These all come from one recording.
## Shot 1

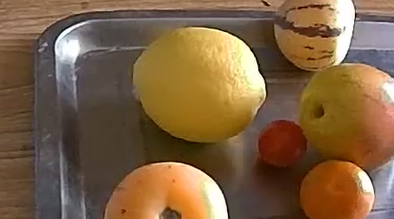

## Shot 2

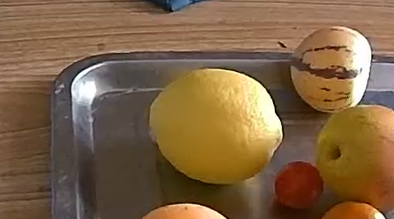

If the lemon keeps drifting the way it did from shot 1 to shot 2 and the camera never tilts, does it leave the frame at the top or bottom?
bottom
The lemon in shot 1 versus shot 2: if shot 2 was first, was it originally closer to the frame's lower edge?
yes
